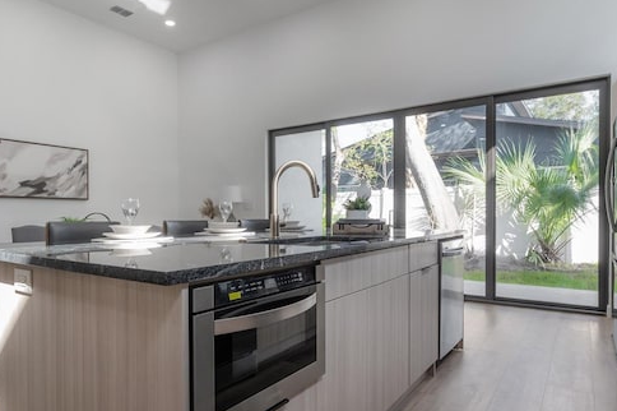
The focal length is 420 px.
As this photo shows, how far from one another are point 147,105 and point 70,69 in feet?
4.07

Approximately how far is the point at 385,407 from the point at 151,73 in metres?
6.32

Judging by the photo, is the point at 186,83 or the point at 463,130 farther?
the point at 186,83

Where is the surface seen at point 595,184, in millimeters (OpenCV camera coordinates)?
(2625, -185, 4097)

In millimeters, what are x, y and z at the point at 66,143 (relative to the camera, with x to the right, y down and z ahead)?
(-3202, -817, 5426)

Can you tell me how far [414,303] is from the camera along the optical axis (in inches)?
84.8

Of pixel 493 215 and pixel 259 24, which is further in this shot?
pixel 259 24

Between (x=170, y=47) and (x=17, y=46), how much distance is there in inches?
92.2

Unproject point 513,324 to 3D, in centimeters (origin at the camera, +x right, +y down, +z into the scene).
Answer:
(169, 100, 360)

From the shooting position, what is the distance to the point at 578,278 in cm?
413

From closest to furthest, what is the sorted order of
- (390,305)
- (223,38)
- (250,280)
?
(250,280)
(390,305)
(223,38)

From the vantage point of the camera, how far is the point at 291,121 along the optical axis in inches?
232

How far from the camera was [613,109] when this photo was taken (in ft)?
12.9

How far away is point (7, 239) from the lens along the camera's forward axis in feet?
15.6

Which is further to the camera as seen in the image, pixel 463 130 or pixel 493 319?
pixel 463 130

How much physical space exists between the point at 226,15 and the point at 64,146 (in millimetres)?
2792

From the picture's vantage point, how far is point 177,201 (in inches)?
274

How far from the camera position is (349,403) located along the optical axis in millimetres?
1525

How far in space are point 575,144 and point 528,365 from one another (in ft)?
8.05

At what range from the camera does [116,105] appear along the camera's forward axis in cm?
609

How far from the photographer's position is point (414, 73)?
4.94 metres

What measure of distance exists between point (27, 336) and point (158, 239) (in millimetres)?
831

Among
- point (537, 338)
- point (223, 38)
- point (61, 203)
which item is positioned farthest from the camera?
point (223, 38)
